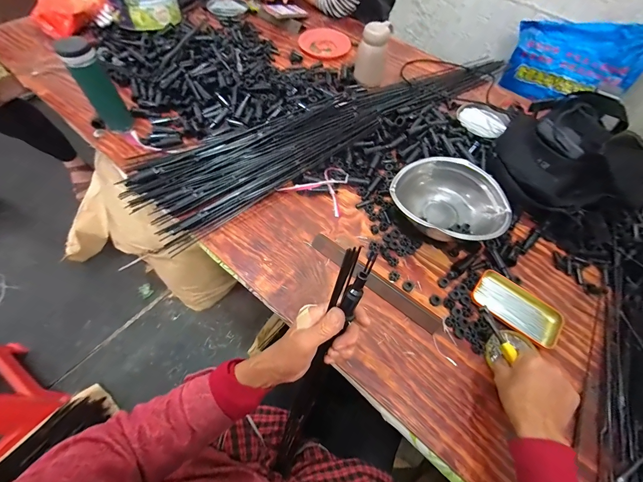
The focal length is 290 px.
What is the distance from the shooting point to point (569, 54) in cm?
126.8

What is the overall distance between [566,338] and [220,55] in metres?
1.027

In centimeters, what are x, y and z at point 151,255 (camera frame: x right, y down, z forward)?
(-62.7, 5.3, 108.6)

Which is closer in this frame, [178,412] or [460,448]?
[178,412]

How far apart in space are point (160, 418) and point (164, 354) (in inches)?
39.99

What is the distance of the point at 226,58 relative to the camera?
2.651 feet

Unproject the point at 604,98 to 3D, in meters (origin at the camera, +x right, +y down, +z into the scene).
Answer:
(0.632, -0.319, 0.658)

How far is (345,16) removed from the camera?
42.49 inches

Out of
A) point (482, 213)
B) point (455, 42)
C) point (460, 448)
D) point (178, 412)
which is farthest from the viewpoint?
point (455, 42)

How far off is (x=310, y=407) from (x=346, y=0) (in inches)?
53.29

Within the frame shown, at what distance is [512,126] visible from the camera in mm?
691

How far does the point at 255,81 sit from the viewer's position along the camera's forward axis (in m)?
0.761

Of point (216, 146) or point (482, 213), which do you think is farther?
point (216, 146)

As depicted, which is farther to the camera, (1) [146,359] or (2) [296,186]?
(1) [146,359]

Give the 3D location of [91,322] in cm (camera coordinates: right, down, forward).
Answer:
(-97.6, 34.7, 124.9)

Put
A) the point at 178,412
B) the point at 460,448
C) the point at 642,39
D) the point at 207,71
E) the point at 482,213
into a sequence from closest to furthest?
the point at 178,412, the point at 460,448, the point at 482,213, the point at 207,71, the point at 642,39

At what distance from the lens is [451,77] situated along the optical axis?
90.9 cm

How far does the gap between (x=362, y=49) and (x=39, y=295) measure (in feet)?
5.450

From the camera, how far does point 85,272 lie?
1363mm

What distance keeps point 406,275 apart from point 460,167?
0.241 metres

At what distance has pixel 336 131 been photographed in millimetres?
682

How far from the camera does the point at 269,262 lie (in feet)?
1.818

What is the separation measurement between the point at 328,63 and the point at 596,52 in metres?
1.186
